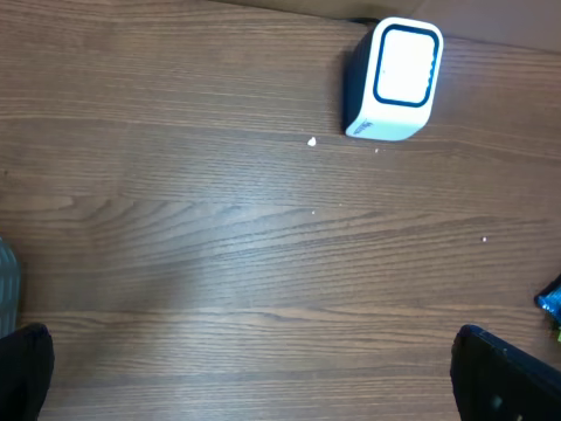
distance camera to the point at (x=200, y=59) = 18.0 in
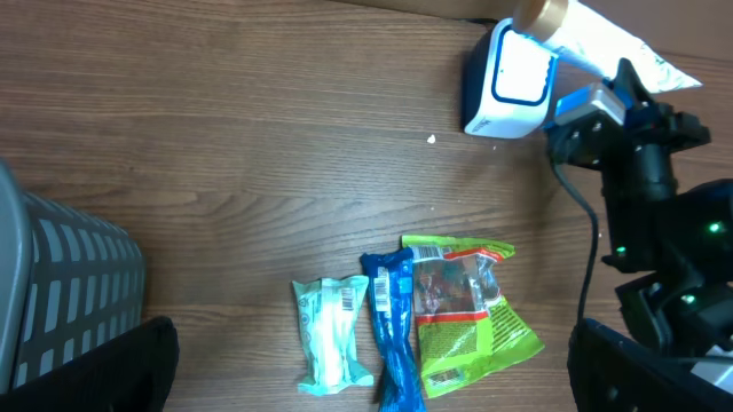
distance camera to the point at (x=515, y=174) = 19.6 in
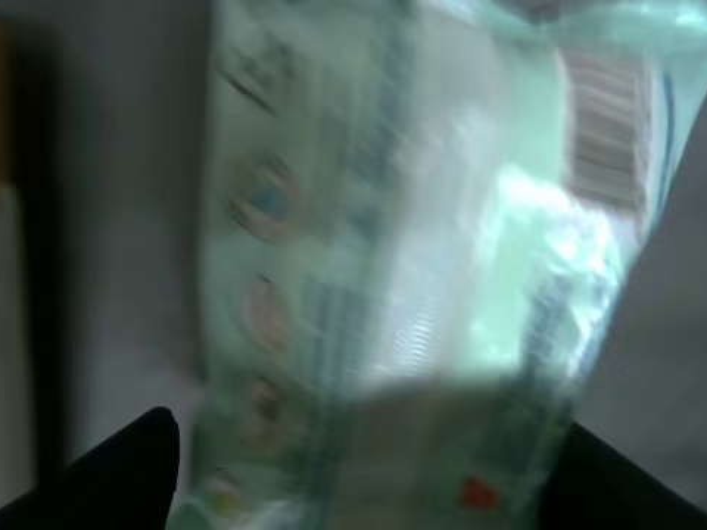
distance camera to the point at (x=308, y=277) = 2.7 in
